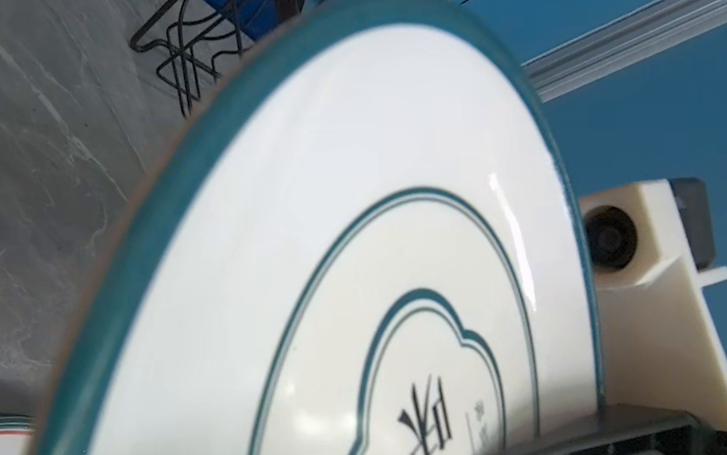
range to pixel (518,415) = 14.8 centimeters.
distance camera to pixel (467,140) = 12.2 centimeters.
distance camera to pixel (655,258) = 18.0 centimeters.
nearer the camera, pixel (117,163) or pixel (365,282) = Pixel (365,282).
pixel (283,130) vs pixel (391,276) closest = Pixel (283,130).
